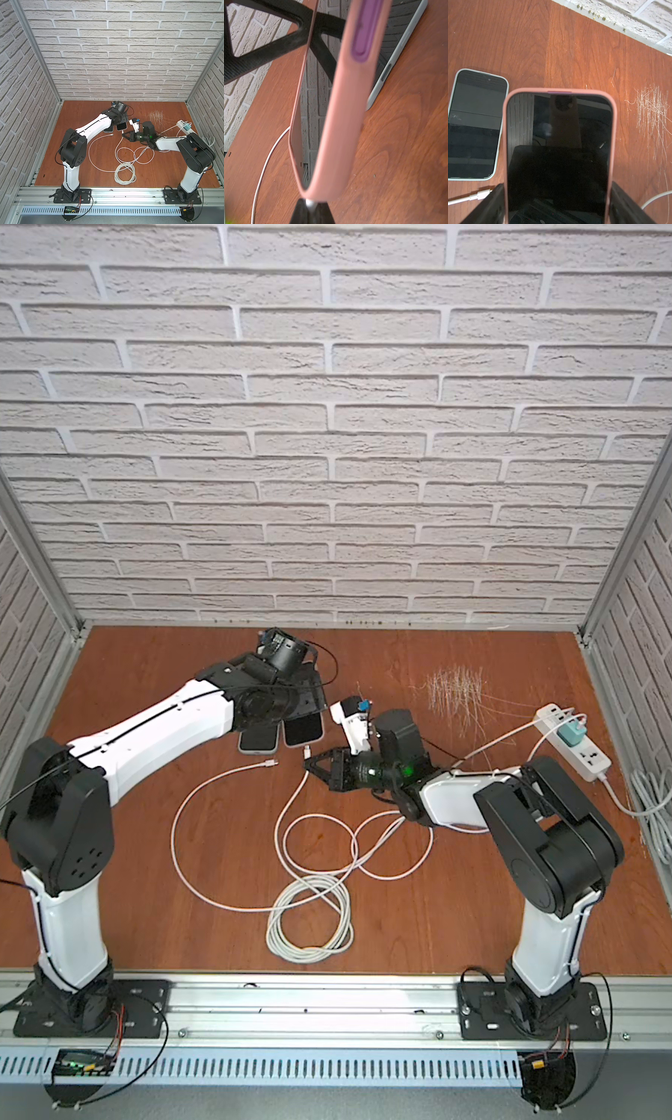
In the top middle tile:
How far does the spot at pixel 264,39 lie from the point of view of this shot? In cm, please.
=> roughly 56 centimetres
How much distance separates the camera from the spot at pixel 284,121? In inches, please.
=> roughly 13 inches
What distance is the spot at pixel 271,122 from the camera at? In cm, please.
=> roughly 37 centimetres
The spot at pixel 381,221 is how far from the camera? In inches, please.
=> roughly 6 inches
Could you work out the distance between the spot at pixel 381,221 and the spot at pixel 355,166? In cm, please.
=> roughly 6 centimetres
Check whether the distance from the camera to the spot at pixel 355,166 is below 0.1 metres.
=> no
